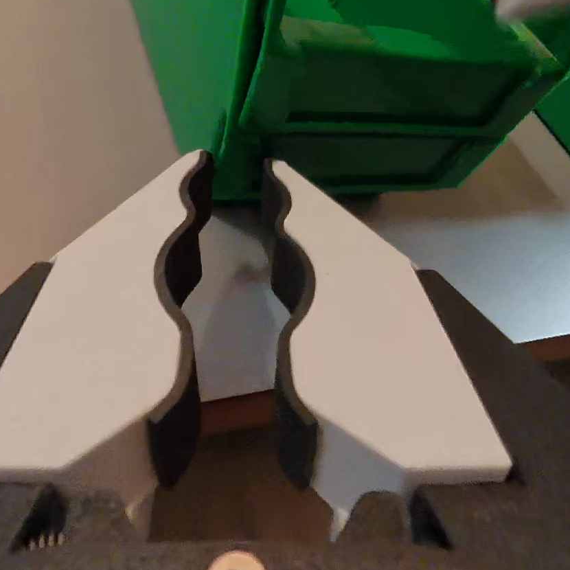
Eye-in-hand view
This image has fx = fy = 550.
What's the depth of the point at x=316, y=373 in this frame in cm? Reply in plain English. Maybe 7.9 cm.
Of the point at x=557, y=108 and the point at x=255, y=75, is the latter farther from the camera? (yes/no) No
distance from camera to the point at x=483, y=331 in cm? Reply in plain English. Its depth is about 8.7 cm.
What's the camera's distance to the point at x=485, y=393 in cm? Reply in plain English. I'd say 7.8 cm.
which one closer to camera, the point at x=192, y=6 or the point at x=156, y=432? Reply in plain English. The point at x=156, y=432 is closer.
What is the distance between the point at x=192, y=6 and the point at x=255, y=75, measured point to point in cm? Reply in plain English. About 4.3 cm, straight-line.
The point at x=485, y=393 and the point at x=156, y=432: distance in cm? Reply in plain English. Best guess: 4.3 cm.
